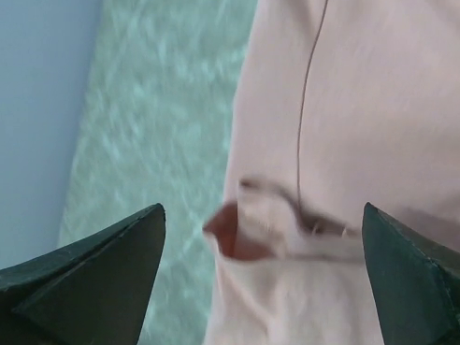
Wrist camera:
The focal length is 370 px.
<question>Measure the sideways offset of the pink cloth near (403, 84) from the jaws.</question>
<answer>To be in line with the pink cloth near (403, 84), the fingertips should slide 6.7 cm to the right.</answer>
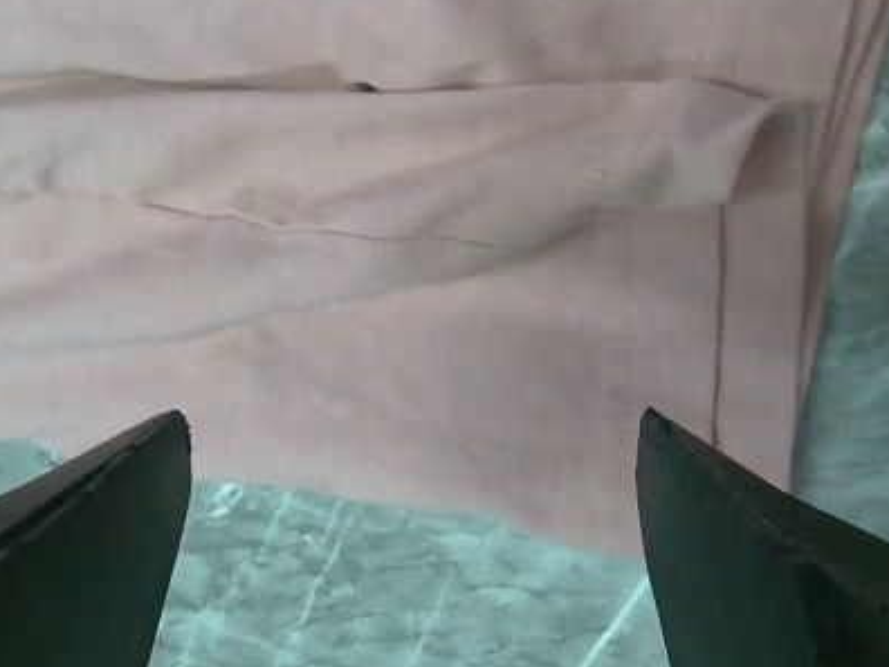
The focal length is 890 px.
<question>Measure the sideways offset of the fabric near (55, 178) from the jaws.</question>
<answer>To be in line with the fabric near (55, 178), the fingertips should slide 10.1 cm to the left.</answer>
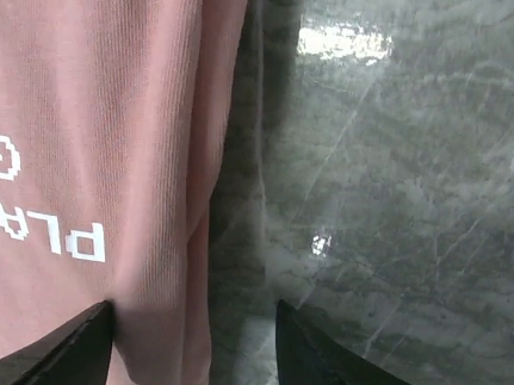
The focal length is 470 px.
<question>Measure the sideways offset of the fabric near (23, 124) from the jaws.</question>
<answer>To be in line with the fabric near (23, 124), the fingertips should slide 4.9 cm to the left.</answer>
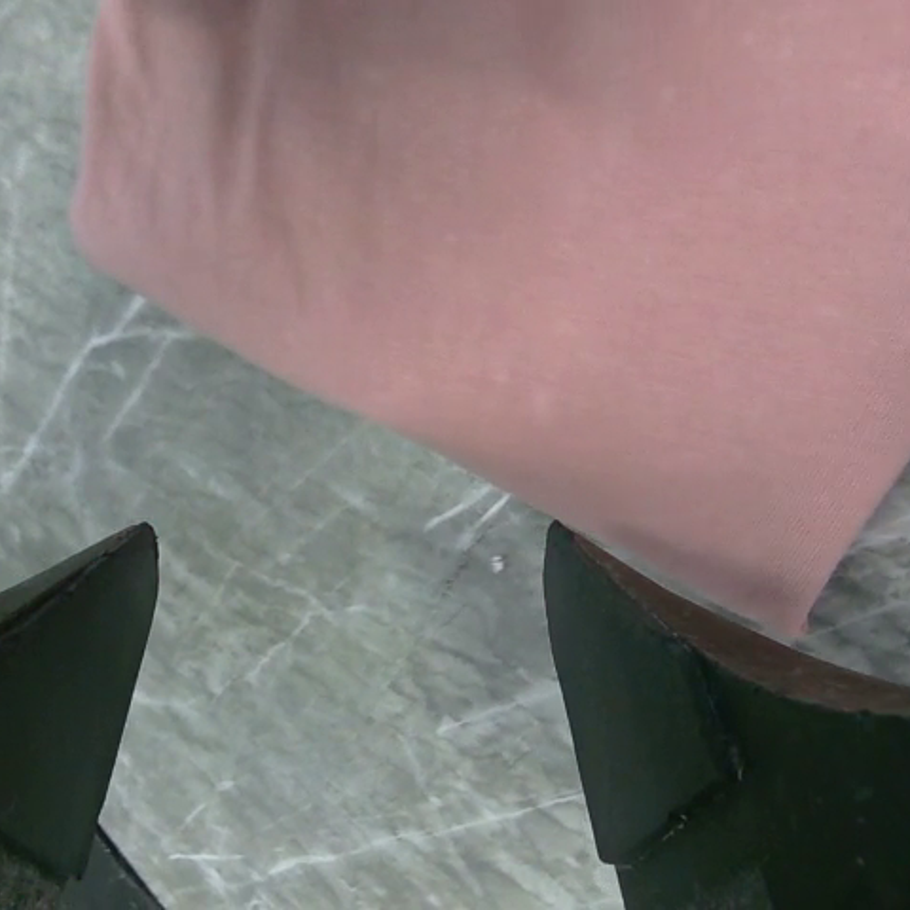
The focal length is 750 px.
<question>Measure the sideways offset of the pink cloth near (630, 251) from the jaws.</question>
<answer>To be in line with the pink cloth near (630, 251), the fingertips should slide 5.6 cm to the right.</answer>
